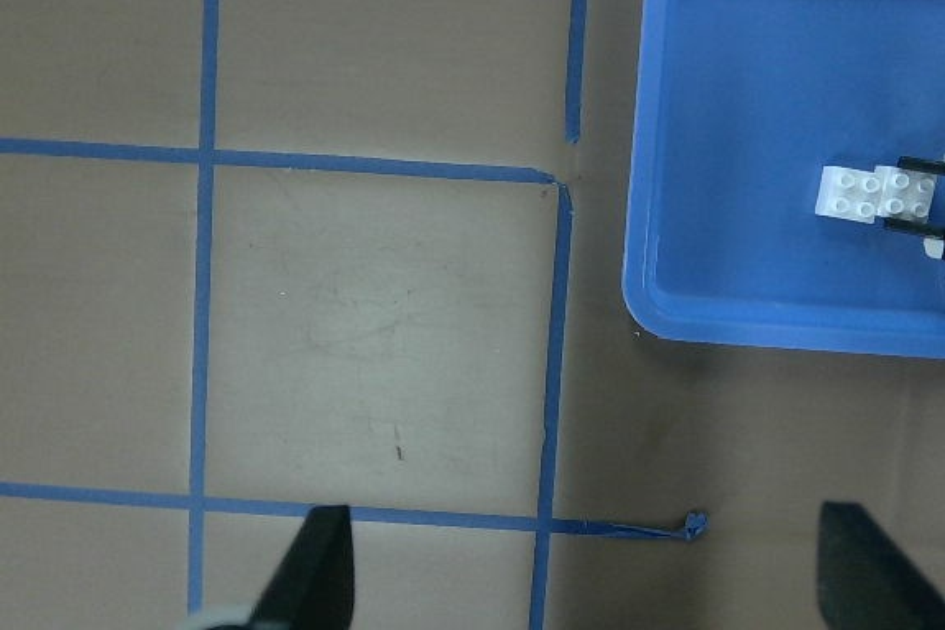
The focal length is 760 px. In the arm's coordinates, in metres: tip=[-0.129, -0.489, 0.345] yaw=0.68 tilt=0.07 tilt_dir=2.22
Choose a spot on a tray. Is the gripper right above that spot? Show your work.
Tray: pixel (789, 38)
Where the gripper would land: (552, 302)
Error right in the picture ≈ 0.158 m
Error up in the picture ≈ 0.171 m
Picture right, in the arm's axes = (cos(yaw), sin(yaw)) = (cos(0.68), sin(0.68)) = (0.778, 0.629)
Picture up, in the arm's axes = (-sin(yaw), cos(yaw)) = (-0.629, 0.778)
Move = error right × picture right + error up × picture up = 0.158 × (0.778, 0.629) + 0.171 × (-0.629, 0.778) = (0.015, 0.232) m
Target = tip + move = (-0.129, -0.489) + (0.015, 0.232) = (-0.114, -0.257) m
Length of the move = √(0.015² + 0.232²) = 0.232 m
Lined up (within 0.02 m)? 0.232 ≥ 0.02, so no
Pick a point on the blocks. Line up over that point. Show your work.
Blocks: pixel (880, 189)
Where the gripper would land: (552, 302)
Error right in the picture ≈ 0.209 m
Error up in the picture ≈ 0.071 m
Picture right, in the arm's axes = (cos(yaw), sin(yaw)) = (cos(0.68), sin(0.68)) = (0.778, 0.629)
Picture up, in the arm's axes = (-sin(yaw), cos(yaw)) = (-0.629, 0.778)
Move = error right × picture right + error up × picture up = 0.209 × (0.778, 0.629) + 0.071 × (-0.629, 0.778) = (0.118, 0.187) m
Target = tip + move = (-0.129, -0.489) + (0.118, 0.187) = (-0.011, -0.302) m
Length of the move = √(0.118² + 0.187²) = 0.221 m
Lined up to begin with (within 0.02 m)? 0.221 ≥ 0.02, so no
